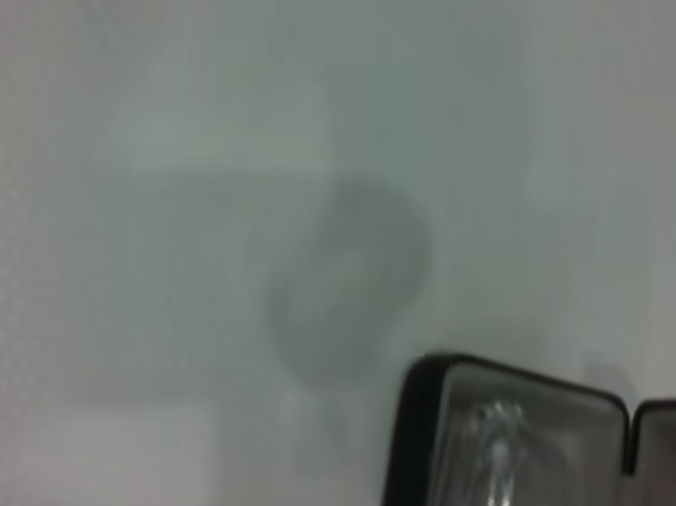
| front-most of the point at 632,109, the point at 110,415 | point at 110,415 |
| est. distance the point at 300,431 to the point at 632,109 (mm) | 138 |
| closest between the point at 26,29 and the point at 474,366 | point at 26,29 |
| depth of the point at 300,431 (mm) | 193 |
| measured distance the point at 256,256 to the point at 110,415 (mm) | 43 |
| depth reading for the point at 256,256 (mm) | 189 |
